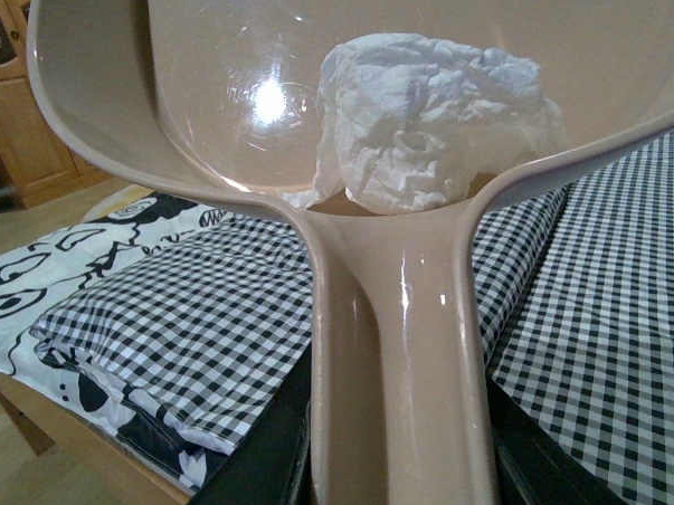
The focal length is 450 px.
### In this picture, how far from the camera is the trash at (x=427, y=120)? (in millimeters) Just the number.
103

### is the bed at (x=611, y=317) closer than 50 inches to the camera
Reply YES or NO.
YES

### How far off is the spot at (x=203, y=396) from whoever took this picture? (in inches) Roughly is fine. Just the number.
17

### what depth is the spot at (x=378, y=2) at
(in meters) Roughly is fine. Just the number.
0.18

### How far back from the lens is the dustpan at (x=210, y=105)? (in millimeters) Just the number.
186

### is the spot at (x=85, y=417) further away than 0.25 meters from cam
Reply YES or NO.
YES

